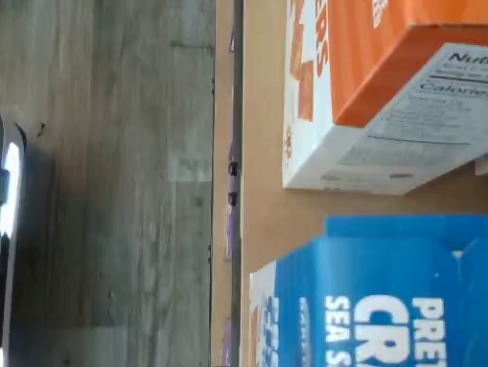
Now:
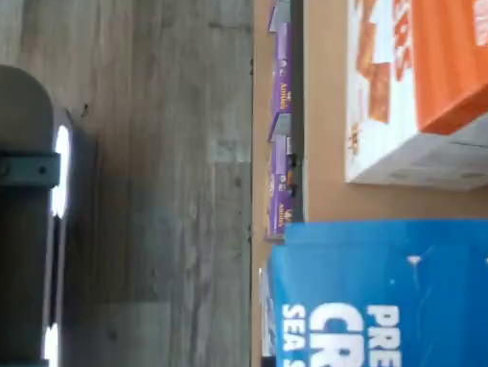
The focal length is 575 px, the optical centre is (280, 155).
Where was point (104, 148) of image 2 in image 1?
[61, 168]
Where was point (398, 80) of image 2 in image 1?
[319, 75]
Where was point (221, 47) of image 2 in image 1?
[183, 66]
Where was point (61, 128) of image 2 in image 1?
[12, 145]
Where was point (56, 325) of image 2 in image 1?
[2, 349]
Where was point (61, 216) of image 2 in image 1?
[10, 235]
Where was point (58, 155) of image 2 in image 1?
[7, 172]
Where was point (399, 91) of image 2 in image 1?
[319, 87]
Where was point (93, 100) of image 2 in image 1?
[50, 119]
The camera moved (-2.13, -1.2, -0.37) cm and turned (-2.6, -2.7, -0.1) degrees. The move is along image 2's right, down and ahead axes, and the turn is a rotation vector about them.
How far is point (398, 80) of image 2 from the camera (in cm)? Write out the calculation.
In image 1: (319, 75)
Lens distortion: small
With the camera's turn undone = (319, 75) rotated by (2.6, 2.7, 0.1) degrees = (347, 48)
Parallax in x = 347 - 398 = -51 px
Pixels from centre = 347 - 280 = 67 px
Depth = (focal length * move right - pixels from centre * move ahead) / parallax = (575 * (-2.13) - 67 * (-0.37)) / (-51) = (-1224.75 - (-24.79)) / (-51) = -1199.96 / (-51) = 23.5 cm
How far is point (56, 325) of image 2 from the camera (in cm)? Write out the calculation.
In image 1: (2, 349)
Lens distortion: small
With the camera's turn undone = (2, 349) rotated by (2.6, 2.7, 0.1) degrees = (38, 316)
Parallax in x = 38 - 56 = -18 px
Pixels from centre = 38 - 280 = -242 px
Depth = (focal length * move right - pixels from centre * move ahead) / parallax = (575 * (-2.13) - (-242) * (-0.37)) / (-18) = (-1224.75 - 89.54) / (-18) = -1314.29 / (-18) = 73.0 cm
